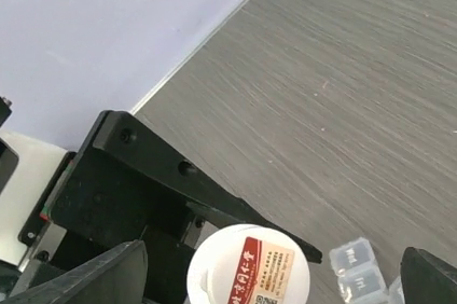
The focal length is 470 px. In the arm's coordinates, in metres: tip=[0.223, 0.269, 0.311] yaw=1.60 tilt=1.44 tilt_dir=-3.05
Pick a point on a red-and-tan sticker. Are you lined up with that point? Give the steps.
Red-and-tan sticker: at (248, 281)
Spot straight below the gripper: (306, 287)
Gap right in the image ≈ -0.016 m
Gap up in the image ≈ -0.001 m
Image right, in the arm's axes = (cos(yaw), sin(yaw)) = (cos(1.60), sin(1.60)) = (-0.029, 1.000)
Image up, in the arm's axes = (-sin(yaw), cos(yaw)) = (-1.000, -0.029)
Move = gap right × image right + gap up × image up = -0.016 × (-0.029, 1.000) + (-0.001) × (-1.000, -0.029) = (0.001, -0.016) m
Target = tip + move = (0.223, 0.269) + (0.001, -0.016) = (0.224, 0.253) m
Distance to move = √(0.001² + (-0.016)²) = 0.016 m
Lined up (within 0.02 m)? 0.016 < 0.02, so yes
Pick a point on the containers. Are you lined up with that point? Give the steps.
Containers: at (363, 289)
Spot straight below the gripper: (306, 287)
Gap right in the image ≈ -0.039 m (measured parallel to the ground, though from here the point appears right of the landing spot)
Gap up in the image ≈ 0.086 m
Image right, in the arm's axes = (cos(yaw), sin(yaw)) = (cos(1.60), sin(1.60)) = (-0.029, 1.000)
Image up, in the arm's axes = (-sin(yaw), cos(yaw)) = (-1.000, -0.029)
Move = gap right × image right + gap up × image up = -0.039 × (-0.029, 1.000) + 0.086 × (-1.000, -0.029) = (-0.085, -0.041) m
Target = tip + move = (0.223, 0.269) + (-0.085, -0.041) = (0.138, 0.228) m
Distance to move = √((-0.085)² + (-0.041)²) = 0.094 m
Lined up (within 0.02 m)? 0.094 ≥ 0.02, so no
